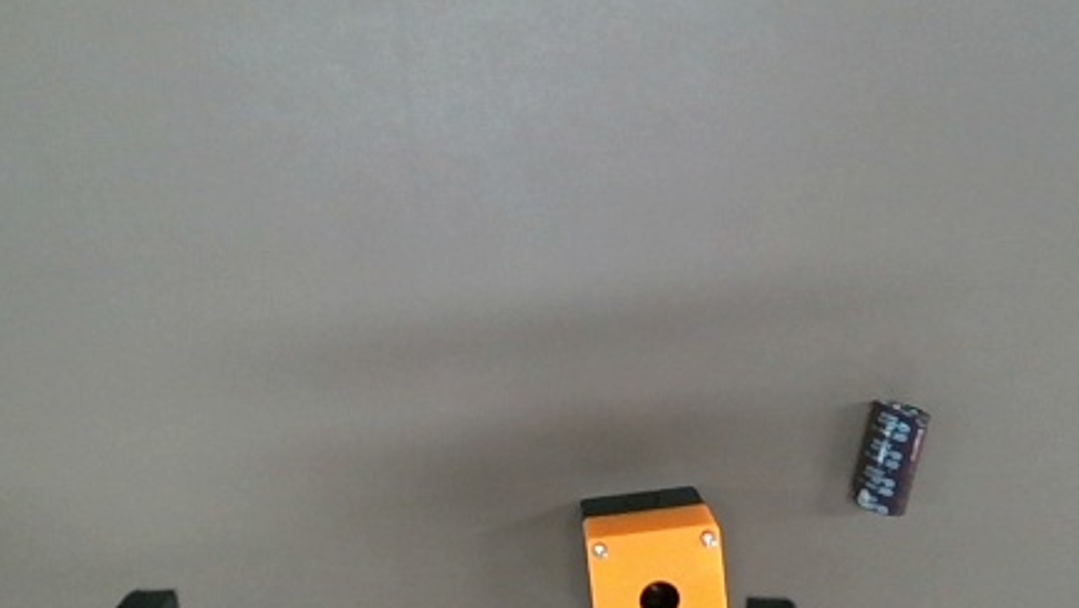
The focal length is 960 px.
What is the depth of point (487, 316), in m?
0.56
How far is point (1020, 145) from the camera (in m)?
0.55
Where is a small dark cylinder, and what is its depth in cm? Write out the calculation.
Pixel: (891, 457)
Edges: (875, 511), (901, 406)
Apparent span = sqrt((901 - 875)^2 + (511 - 406)^2) = 108 px
Actual span: about 6.3 cm
Distance from the camera = focal length * actual span / apparent span = 960 * 6.3 / 108 = 56.0 cm
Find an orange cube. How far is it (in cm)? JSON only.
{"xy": [656, 589], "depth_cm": 54.1}
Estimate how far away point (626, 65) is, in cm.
54.4
